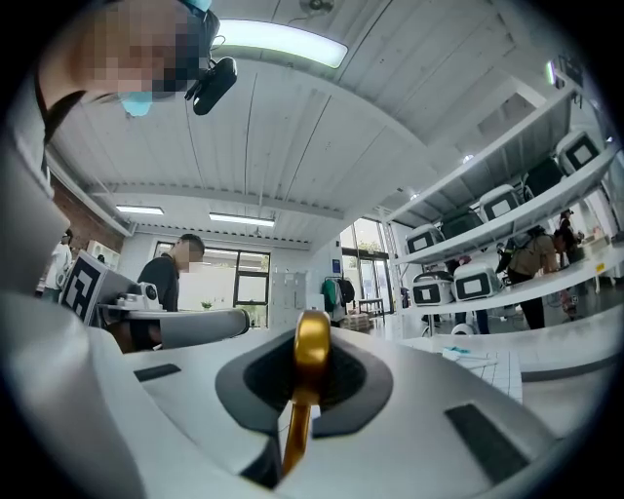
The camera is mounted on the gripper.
Q: Checking: how far is the point at x=380, y=124 from my camera right now?
a. 1.2 m
b. 2.6 m
c. 1.8 m
A: a
Q: Would you say the point at x=281, y=272 sits under 6 m away from the camera?
a. Yes
b. No
A: a
Q: Distance to the point at x=196, y=301 exceeds distance to the point at x=215, y=129 by how much?
a. 16.1 m
b. 7.7 m
c. 1.8 m
d. 3.7 m
A: c
Q: Say the depth of the point at x=276, y=314.
a. 5.0 m
b. 3.1 m
A: b
